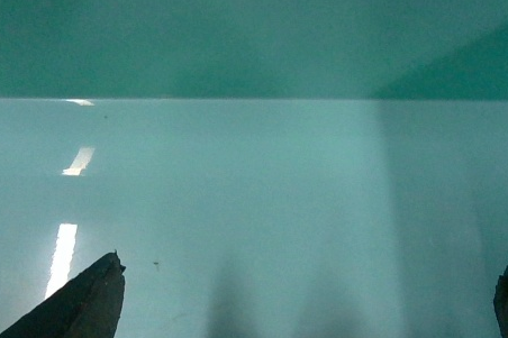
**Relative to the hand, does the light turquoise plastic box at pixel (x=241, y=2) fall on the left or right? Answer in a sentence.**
The lateral correction needed for the light turquoise plastic box at pixel (x=241, y=2) is to the left.

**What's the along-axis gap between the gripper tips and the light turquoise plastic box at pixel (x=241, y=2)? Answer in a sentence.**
Ignoring sideways offset, the light turquoise plastic box at pixel (x=241, y=2) is ahead of the fingertips along the gripper's axis by 51 millimeters.

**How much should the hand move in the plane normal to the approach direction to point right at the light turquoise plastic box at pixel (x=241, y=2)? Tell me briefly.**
Go 17 millimeters left and 49 millimeters up.

